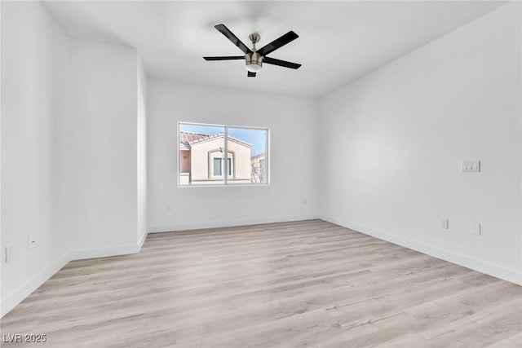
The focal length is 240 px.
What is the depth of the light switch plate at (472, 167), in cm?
257.8
